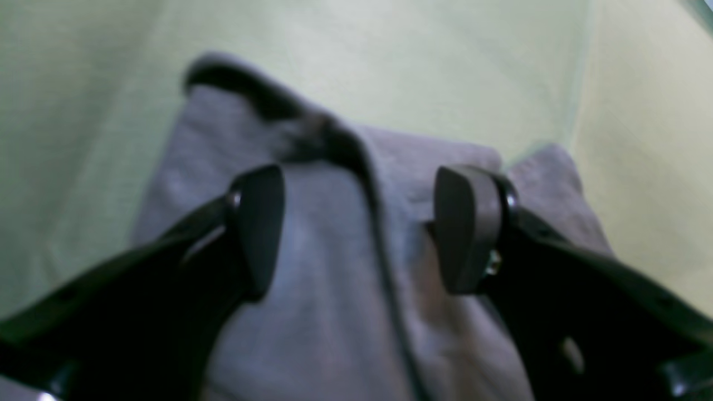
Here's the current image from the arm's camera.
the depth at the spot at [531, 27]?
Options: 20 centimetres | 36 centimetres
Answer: 20 centimetres
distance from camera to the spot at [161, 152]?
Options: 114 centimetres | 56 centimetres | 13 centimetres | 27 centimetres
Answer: 13 centimetres
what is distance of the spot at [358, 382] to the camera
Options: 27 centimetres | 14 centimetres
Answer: 14 centimetres
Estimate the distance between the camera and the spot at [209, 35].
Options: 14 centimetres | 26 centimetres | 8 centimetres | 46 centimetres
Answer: 14 centimetres
